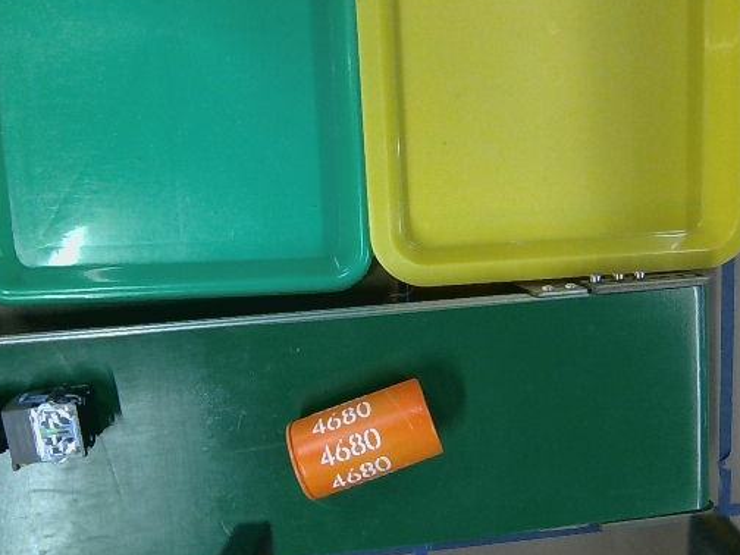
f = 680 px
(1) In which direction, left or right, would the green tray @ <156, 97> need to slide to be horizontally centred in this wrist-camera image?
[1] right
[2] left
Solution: 1
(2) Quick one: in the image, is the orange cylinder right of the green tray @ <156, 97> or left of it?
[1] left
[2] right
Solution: 2
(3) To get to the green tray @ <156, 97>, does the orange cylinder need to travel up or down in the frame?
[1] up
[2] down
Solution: 1
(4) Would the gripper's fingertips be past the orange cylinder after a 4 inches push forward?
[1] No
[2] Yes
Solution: 1
